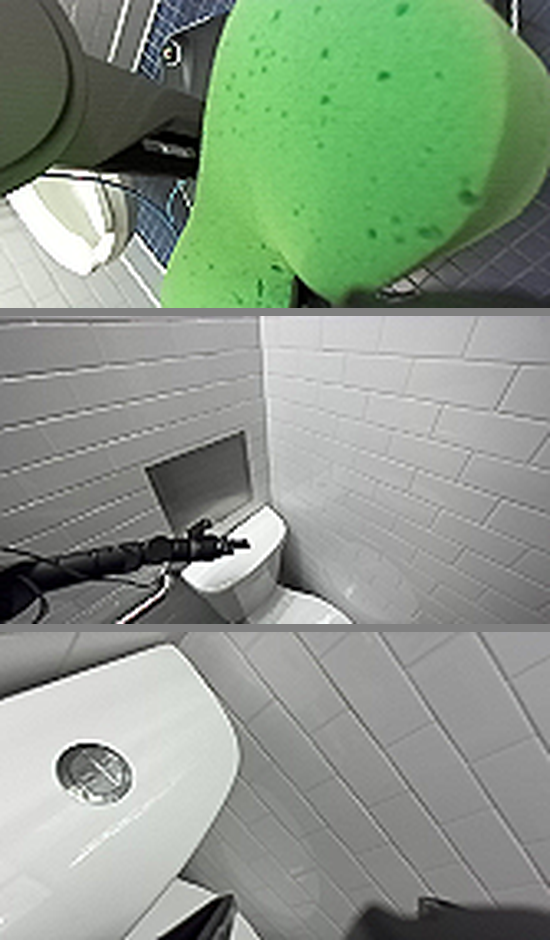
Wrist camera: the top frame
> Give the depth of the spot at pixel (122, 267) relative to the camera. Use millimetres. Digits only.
1191
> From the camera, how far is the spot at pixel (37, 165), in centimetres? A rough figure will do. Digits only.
14
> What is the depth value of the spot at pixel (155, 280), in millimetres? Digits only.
1179
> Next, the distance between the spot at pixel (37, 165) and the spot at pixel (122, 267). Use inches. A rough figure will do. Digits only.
49
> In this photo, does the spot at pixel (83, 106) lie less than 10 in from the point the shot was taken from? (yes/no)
yes
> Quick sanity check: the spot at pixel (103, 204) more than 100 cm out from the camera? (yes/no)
no
